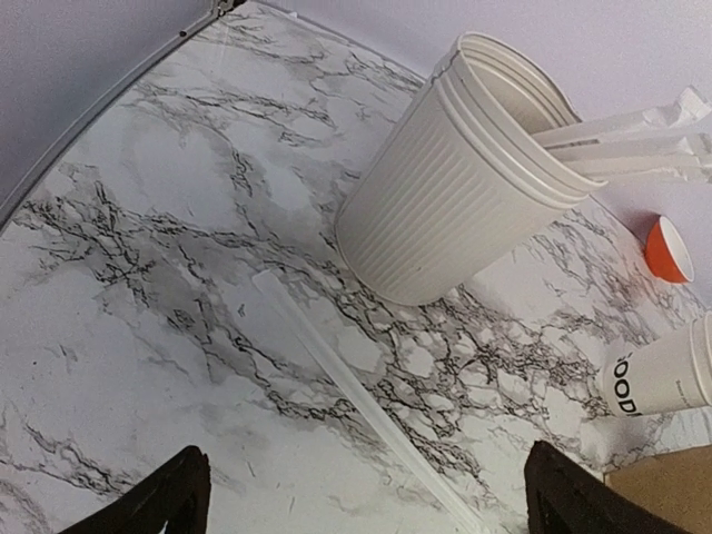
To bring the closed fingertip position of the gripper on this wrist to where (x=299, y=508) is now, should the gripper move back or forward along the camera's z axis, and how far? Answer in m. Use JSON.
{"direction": "forward", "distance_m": 0.086}

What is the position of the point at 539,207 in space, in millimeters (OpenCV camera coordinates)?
(82, -31, 161)

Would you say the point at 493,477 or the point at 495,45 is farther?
the point at 493,477

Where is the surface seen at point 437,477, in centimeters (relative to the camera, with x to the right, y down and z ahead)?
(4.9, 13.2, 21.7)

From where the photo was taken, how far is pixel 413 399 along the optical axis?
23.6cm

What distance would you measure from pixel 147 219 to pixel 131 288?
48 millimetres

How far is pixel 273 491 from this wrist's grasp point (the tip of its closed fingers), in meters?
0.118

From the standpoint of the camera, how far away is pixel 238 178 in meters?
0.253

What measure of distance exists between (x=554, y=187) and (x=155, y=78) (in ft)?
1.033

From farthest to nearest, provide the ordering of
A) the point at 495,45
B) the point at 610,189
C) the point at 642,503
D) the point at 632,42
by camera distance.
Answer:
the point at 610,189 > the point at 632,42 > the point at 642,503 > the point at 495,45

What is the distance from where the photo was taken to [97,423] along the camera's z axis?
6.09 inches

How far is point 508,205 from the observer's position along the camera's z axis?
163 mm

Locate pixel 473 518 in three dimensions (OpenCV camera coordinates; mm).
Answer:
(76, 168, 213)

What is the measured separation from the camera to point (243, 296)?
220mm

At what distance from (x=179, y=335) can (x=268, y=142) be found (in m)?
0.164

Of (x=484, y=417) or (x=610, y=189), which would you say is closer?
(x=484, y=417)

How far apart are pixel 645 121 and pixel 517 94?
0.109 metres

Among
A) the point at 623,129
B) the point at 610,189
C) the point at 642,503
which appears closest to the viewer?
the point at 623,129

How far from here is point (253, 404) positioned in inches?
7.70

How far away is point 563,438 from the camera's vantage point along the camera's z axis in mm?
273

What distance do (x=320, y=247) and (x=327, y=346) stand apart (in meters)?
0.069

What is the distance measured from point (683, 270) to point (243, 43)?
71.2 cm

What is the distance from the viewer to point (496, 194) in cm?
16.0

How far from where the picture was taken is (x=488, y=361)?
27.4 centimetres

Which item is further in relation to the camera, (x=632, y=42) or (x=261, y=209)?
(x=632, y=42)

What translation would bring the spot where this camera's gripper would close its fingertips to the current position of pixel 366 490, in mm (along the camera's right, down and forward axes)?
(1, 74, 105)

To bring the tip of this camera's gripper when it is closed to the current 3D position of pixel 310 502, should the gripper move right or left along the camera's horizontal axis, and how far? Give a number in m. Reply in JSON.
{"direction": "left", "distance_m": 0.030}
